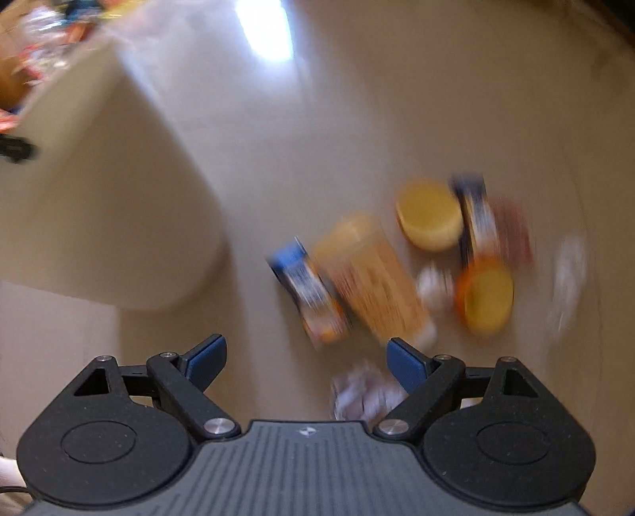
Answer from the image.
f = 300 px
Between the spot at pixel (444, 260) and the spot at pixel (475, 90), the greater distance from the camera belongs to the spot at pixel (475, 90).
The estimated depth of the spot at pixel (509, 134) from the camera is 38.0 cm.
The nearer to the camera, of the spot at pixel (497, 89) and the spot at pixel (548, 343), is the spot at pixel (548, 343).
The spot at pixel (336, 194) appears at a camera distance of 38.7 cm.
